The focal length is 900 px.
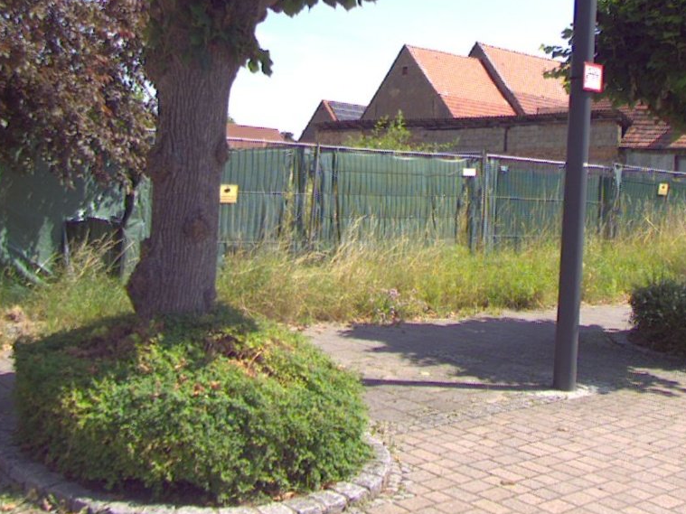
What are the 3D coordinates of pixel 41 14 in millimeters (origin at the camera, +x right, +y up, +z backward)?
(-2527, 1951, -7311)

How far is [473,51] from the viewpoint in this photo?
6050 cm

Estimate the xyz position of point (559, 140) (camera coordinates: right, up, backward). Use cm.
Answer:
(901, 471, -3794)

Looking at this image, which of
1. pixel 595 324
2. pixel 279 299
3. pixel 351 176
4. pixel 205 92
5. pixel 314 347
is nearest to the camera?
pixel 205 92

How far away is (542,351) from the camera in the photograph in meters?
8.51

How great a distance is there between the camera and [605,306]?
11.9 m

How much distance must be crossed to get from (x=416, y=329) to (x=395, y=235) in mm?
3474

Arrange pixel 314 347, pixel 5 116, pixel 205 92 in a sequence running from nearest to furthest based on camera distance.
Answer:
pixel 205 92
pixel 5 116
pixel 314 347

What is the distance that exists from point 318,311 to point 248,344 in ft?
6.13

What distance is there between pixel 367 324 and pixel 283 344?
5.29 ft

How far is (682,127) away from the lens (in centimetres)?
947

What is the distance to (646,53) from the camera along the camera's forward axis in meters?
9.06

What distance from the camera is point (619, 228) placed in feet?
53.8

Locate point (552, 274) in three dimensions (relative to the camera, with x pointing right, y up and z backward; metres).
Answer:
(2.80, -0.21, -12.22)

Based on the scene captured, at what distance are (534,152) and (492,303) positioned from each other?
94.3 feet

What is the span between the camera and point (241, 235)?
35.4 ft

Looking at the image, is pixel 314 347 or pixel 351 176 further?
pixel 351 176

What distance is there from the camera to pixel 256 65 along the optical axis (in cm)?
512

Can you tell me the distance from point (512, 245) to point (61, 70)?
872 centimetres

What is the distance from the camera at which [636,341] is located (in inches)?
363

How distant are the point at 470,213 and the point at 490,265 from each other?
239 centimetres

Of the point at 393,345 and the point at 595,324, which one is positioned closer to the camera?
the point at 393,345
